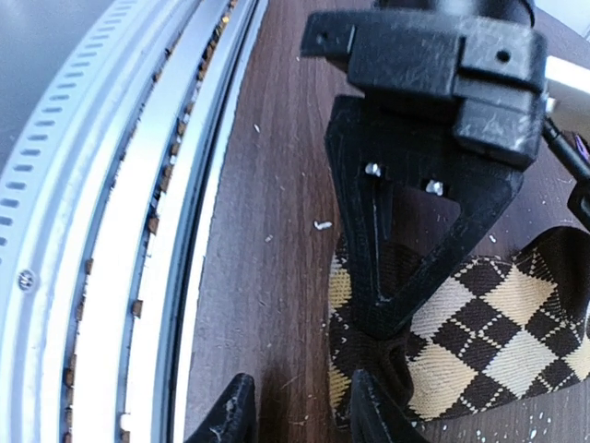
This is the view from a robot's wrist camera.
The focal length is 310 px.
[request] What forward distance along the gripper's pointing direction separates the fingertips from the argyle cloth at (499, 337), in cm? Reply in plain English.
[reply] Along where the gripper points, the separation between its tips and the argyle cloth at (499, 337) is 2.9 cm.
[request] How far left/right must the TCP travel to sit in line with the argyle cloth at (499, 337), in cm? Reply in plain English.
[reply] To line the gripper up with the argyle cloth at (499, 337), it needs to move 9.7 cm right.
